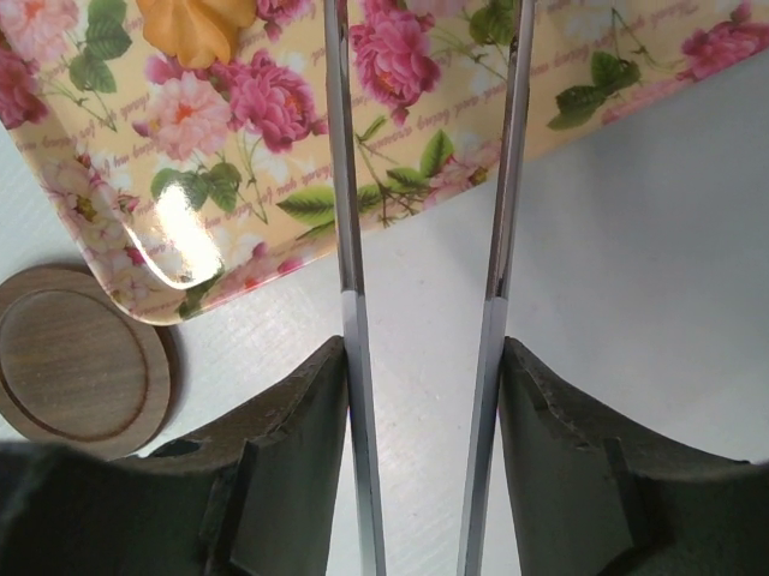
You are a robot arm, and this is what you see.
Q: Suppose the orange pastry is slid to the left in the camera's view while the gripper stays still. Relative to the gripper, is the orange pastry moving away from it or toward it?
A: Away from it.
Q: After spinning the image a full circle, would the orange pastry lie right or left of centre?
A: Left.
